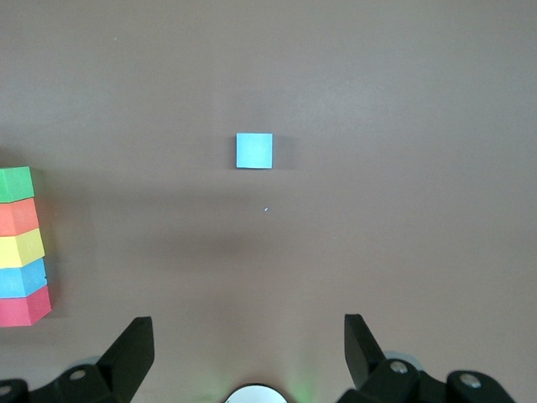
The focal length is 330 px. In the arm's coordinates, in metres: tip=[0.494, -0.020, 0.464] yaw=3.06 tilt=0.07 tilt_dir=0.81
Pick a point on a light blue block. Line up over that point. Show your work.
Light blue block: at (254, 146)
Going straight down, the gripper lands at: (273, 191)
Gap right in the picture ≈ -0.030 m
Gap up in the picture ≈ 0.086 m
Picture right, in the arm's axes = (cos(yaw), sin(yaw)) = (cos(3.06), sin(3.06)) = (-0.997, 0.082)
Picture up, in the arm's axes = (-sin(yaw), cos(yaw)) = (-0.082, -0.997)
Move = gap right × picture right + gap up × picture up = -0.030 × (-0.997, 0.082) + 0.086 × (-0.082, -0.997) = (0.023, -0.088) m
New position = tip + move = (0.494, -0.020) + (0.023, -0.088) = (0.517, -0.108) m
Distance to move = √(0.023² + (-0.088)²) = 0.091 m
Already lined up (within 0.02 m)? 0.091 ≥ 0.02, so no
